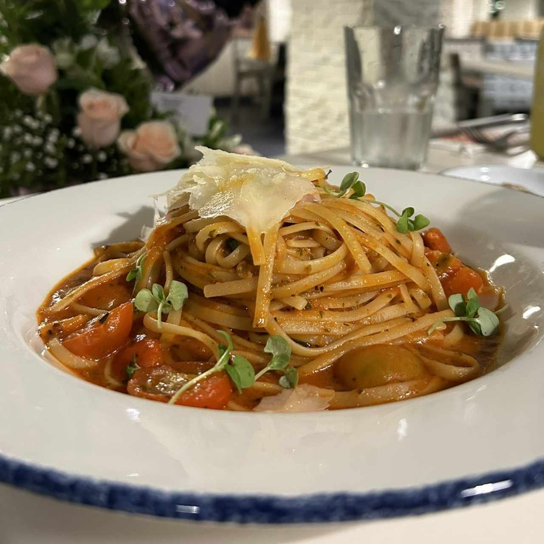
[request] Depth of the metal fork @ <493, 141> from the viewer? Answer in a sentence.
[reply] The depth is 37.3 inches.
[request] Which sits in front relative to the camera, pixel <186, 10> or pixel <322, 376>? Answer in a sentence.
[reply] Pixel <322, 376> is nearer the lens.
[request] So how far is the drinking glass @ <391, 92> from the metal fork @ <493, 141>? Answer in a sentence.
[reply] I get 5.8 inches.
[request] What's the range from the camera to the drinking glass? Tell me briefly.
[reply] 34.0 inches.
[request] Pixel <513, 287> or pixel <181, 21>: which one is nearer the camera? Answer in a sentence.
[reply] The nearer one is pixel <513, 287>.
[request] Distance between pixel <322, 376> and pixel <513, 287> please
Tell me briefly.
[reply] About 5.7 inches apart.
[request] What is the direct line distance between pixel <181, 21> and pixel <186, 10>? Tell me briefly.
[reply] About 0.6 inches.
